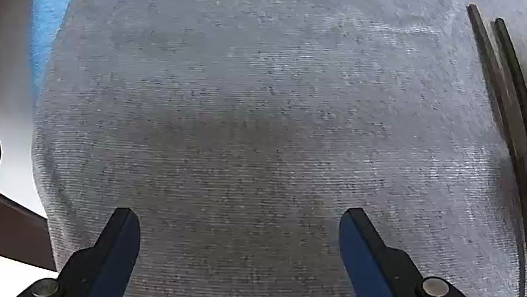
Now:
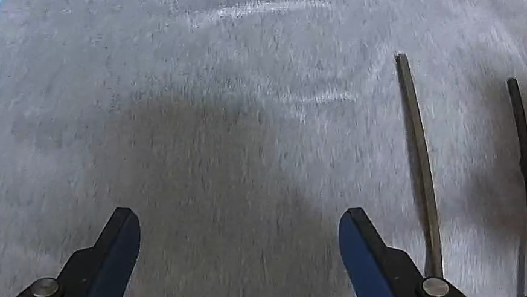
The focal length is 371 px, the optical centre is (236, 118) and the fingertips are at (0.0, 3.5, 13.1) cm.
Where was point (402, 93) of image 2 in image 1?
[476, 35]
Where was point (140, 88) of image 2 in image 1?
[245, 10]
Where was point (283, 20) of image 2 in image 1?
out of view
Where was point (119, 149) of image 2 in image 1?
[226, 56]
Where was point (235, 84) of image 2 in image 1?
[333, 12]
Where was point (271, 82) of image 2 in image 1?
[366, 13]
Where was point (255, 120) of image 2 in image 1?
[353, 42]
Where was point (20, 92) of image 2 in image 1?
[121, 9]
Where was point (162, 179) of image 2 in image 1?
[270, 85]
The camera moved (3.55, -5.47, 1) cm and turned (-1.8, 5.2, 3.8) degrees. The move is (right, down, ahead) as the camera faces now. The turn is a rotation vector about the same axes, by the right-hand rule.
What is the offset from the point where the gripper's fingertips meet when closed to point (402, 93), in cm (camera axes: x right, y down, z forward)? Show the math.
In image 1: (476, 35)
Lens distortion: too large to triangulate
Depth ≈ 20.2 cm
Right of the camera ≈ 9.7 cm
Down from the camera ≈ -1.5 cm
Offset = (right, down, depth) − fingertips = (9.7, -1.5, 20.2) − (0.0, 3.5, 13.1) = (9.7, -5.0, 7.1) cm
Between the fingers? no
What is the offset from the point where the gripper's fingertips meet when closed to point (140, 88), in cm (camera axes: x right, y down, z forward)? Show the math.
In image 1: (245, 10)
Lens distortion: small
Without the rotation = (245, 10) rotated by (1.8, -5.2, -3.8) degrees = (204, -2)
Parallax in y = -2 − 88 = -90 px
Pixels from centre = -2 − 118 = -120 px
Depth = (focal length × move down − pixels from centre × move ahead) ÷ parallax = (371 × (-5.47) − (-120) × 1) ÷ (-90) = (-2029.37 − (-120)) ÷ (-90) = -1909.37 ÷ (-90) = 21.2 cm
Right of the camera = (x − centre x) × depth ÷ focal length = (140 − 236) × 21.2 ÷ 371 = -5.5 cm
Down from the camera = (y − centre y) × depth ÷ focal length = (88 − 118) × 21.2 ÷ 371 = -1.7 cm
Offset = (right, down, depth) − fingertips = (-5.5, -1.7, 21.2) − (0.0, 3.5, 13.1) = (-5.5, -5.2, 8.1) cm
Between the fingers? no
